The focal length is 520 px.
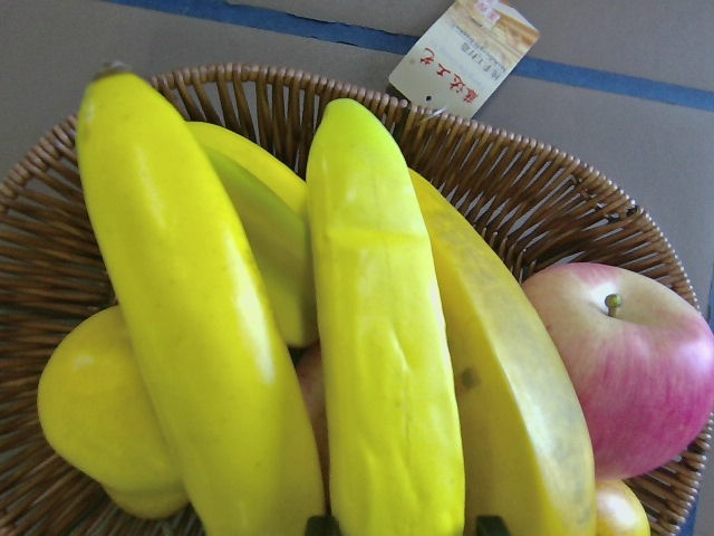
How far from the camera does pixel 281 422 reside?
13.6cm

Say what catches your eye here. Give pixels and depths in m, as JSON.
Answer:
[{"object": "red-pink apple", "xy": [636, 367], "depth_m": 0.169}]

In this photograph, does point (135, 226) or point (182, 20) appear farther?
point (182, 20)

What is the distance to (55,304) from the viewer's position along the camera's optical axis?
0.713ft

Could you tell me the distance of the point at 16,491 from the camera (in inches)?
7.85

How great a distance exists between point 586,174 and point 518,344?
0.10 meters

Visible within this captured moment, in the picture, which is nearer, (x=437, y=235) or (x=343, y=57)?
(x=437, y=235)

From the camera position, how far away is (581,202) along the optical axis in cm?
22.6

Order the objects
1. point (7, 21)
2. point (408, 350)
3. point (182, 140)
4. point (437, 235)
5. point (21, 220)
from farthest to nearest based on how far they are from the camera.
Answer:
point (7, 21) > point (21, 220) > point (437, 235) > point (182, 140) > point (408, 350)

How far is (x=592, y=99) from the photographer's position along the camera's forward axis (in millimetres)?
262

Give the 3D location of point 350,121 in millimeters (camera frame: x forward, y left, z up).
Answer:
(148, 2, 42)

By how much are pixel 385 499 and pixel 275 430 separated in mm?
35

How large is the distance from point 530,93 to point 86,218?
0.21m

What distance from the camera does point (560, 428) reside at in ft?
0.49

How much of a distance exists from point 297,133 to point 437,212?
2.98 inches

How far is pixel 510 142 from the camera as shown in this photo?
21.1 centimetres

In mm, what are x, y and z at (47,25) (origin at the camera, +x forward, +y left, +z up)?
(234, 142, 110)

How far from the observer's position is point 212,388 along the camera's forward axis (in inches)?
5.18
